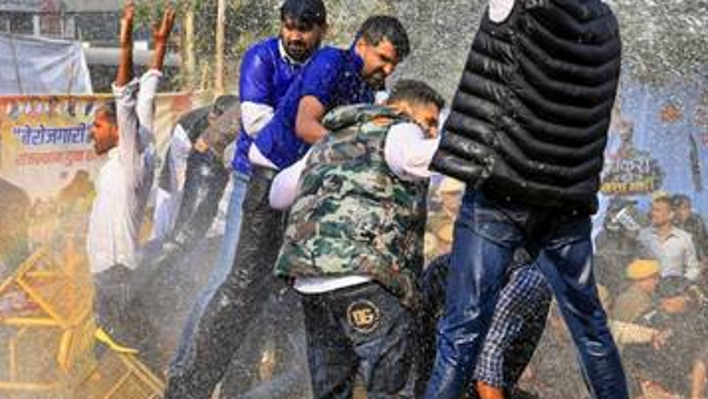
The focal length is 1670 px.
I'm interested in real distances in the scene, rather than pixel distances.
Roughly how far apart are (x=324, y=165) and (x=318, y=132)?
0.54 m

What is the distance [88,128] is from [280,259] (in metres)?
6.24

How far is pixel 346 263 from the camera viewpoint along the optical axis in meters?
5.68

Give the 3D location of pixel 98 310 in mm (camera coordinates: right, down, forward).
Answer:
(-1295, 562, 8615)

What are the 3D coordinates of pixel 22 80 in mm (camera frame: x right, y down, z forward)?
(-2836, -1023, 14516)

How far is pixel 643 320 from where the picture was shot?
8879 millimetres

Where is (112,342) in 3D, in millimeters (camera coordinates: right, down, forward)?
(-1142, 674, 8035)

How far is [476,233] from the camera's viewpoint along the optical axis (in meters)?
5.21

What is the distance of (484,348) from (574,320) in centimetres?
64

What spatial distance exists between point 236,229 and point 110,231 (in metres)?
1.60

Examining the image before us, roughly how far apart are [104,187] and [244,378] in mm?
1748

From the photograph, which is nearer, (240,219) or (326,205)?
(326,205)

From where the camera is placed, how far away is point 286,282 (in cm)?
664

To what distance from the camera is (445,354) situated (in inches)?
209

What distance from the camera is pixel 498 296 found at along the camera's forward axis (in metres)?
5.67

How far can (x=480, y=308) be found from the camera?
5.25m

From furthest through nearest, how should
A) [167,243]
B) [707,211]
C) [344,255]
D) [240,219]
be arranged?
[707,211], [167,243], [240,219], [344,255]

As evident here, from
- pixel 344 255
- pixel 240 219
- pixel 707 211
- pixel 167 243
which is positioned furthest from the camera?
pixel 707 211

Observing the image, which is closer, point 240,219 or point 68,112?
point 240,219

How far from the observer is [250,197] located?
6982 millimetres

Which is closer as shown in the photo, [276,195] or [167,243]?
[276,195]

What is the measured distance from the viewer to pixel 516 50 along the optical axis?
5.04m

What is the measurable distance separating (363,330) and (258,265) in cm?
137
